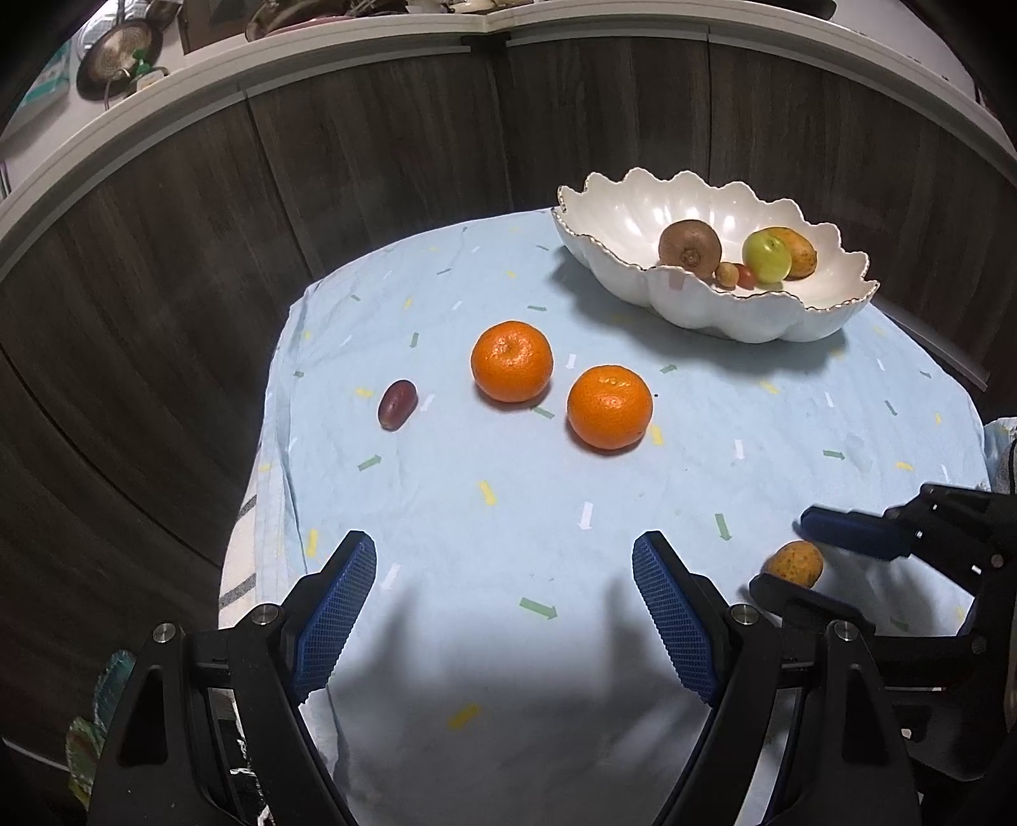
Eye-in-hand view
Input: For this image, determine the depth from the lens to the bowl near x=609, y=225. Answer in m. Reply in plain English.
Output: It's 0.339 m away.
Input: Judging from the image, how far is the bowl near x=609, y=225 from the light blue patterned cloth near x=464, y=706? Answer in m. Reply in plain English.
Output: Roughly 0.398 m.
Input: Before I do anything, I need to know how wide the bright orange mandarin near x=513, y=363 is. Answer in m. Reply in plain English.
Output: Probably around 0.046 m.
